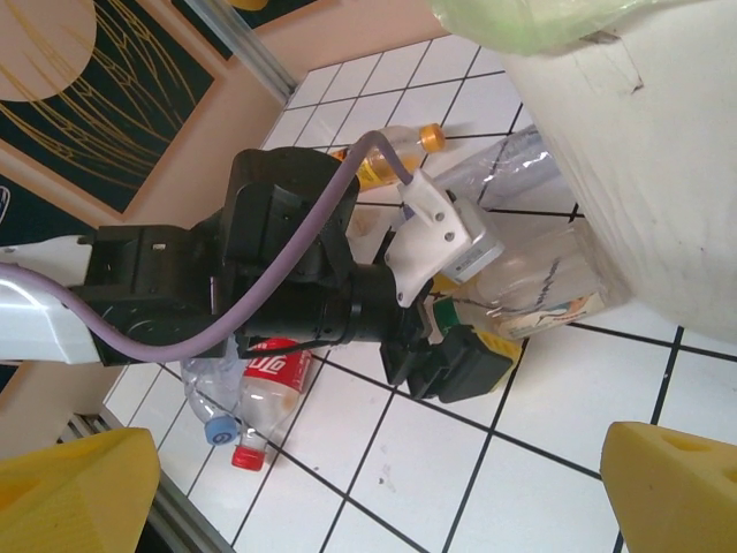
Would turning the camera to the right make the translucent yellowish plastic bag at pixel [525, 28] drift toward the edge of the frame?
[1] yes [2] no
2

If this photo were cropped to just its left half, would most of the translucent yellowish plastic bag at pixel [525, 28] survive the crop?
[1] yes [2] no
2

Taking the red-labelled plastic bottle at pixel [272, 380] as zero, is the gripper's sideways error toward the camera's right or left?
[1] left [2] right
2

